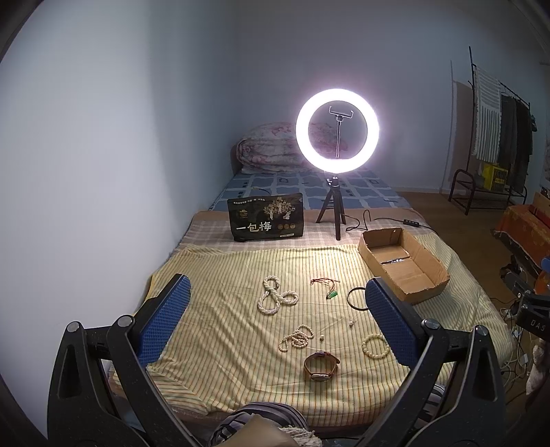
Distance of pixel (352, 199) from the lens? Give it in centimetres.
approx. 100.3 centimeters

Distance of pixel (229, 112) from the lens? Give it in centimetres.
approx. 127.8 centimeters

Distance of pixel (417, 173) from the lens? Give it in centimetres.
approx. 186.6 centimeters

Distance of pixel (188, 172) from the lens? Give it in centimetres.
approx. 77.3 centimeters

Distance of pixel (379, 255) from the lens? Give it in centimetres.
approx. 57.4 centimeters

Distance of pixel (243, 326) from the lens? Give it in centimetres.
approx. 40.2 centimeters

